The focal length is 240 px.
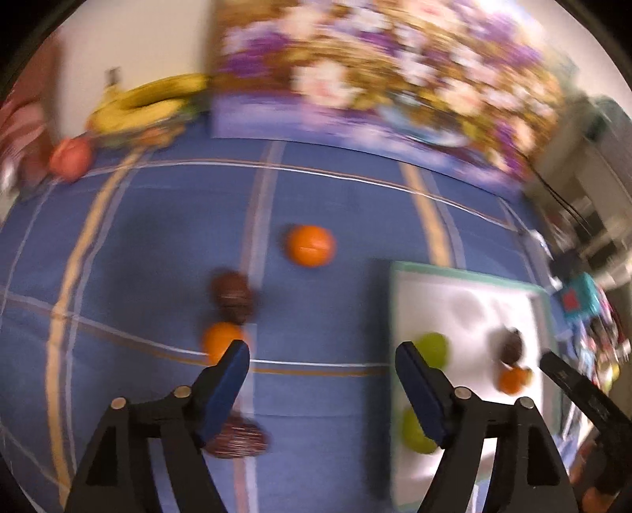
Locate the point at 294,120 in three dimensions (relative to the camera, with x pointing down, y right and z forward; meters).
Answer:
(-0.216, -0.035, 0.284)

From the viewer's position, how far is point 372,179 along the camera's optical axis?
0.301 metres

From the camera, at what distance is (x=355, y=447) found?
6.60 inches

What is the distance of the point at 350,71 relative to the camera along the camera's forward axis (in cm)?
22.7

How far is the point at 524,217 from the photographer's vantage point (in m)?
0.383

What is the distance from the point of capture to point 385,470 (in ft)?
0.523

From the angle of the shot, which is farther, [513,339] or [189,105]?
[189,105]

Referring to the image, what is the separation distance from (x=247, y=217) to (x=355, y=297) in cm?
13.6

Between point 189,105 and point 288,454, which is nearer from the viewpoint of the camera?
point 288,454

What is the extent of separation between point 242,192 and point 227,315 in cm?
14.4

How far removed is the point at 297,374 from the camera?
0.616 ft

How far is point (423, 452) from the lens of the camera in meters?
0.149

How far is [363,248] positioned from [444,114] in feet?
0.838

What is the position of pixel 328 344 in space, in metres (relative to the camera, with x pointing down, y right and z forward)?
(0.058, 0.008, 0.203)

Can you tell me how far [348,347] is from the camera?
0.671ft

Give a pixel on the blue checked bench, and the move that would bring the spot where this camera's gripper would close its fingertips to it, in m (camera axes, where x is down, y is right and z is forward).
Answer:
(158, 245), offset (-0.067, -0.165, 0.077)

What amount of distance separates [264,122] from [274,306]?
255 mm

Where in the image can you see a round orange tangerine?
[222, 341]

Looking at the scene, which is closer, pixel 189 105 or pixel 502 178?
pixel 189 105
